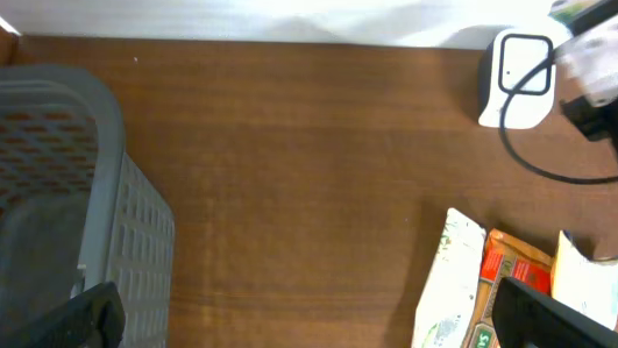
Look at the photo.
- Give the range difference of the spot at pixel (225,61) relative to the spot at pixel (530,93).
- 0.101 meters
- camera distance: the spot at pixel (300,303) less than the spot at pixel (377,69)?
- yes
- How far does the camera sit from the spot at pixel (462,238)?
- 0.497 meters
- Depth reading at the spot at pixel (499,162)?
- 0.566 meters
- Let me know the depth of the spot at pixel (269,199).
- 0.552 meters
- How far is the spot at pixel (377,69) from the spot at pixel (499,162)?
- 0.239 meters
